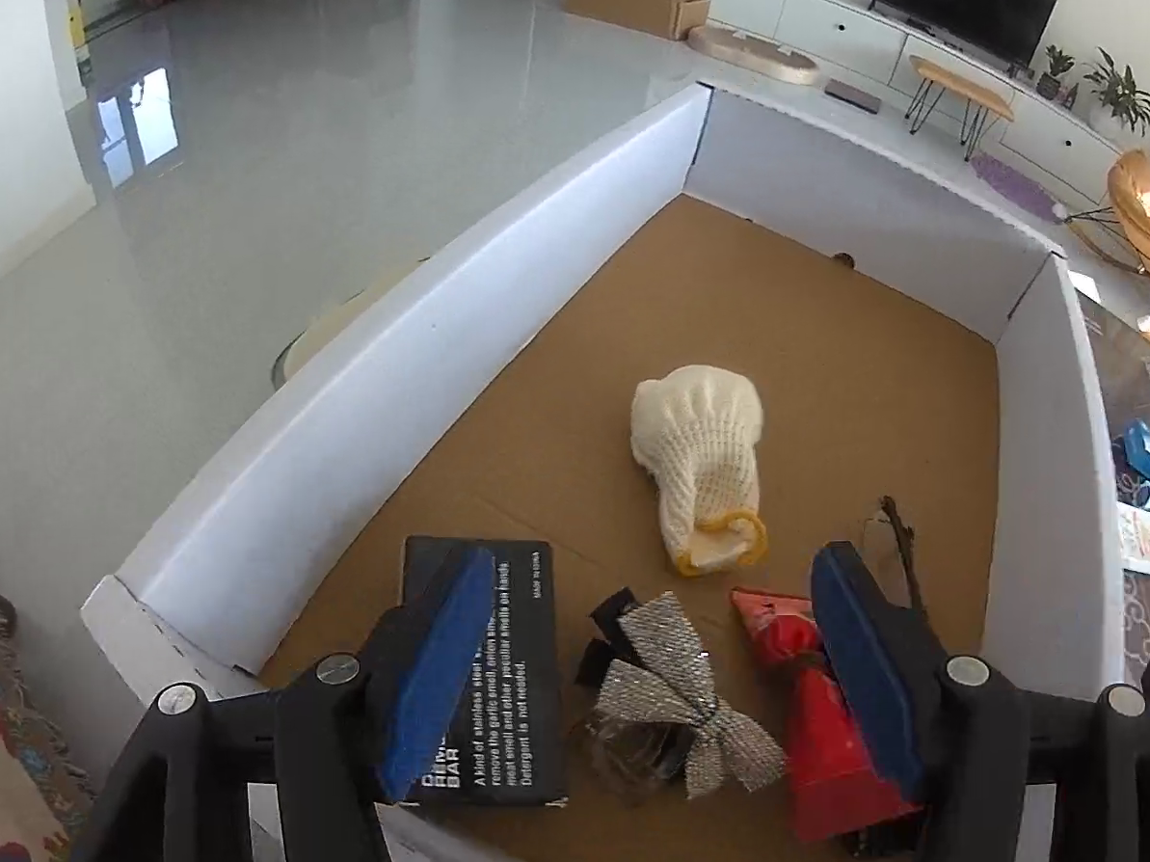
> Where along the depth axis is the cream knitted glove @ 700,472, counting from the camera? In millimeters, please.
267 mm
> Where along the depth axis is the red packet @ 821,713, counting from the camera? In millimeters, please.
190 mm
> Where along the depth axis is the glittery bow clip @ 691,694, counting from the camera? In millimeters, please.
187 mm
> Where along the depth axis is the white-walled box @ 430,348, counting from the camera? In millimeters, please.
241 mm
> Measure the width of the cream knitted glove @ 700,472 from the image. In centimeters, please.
5.2 cm
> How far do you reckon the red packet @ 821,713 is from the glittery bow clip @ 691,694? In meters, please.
0.051 m
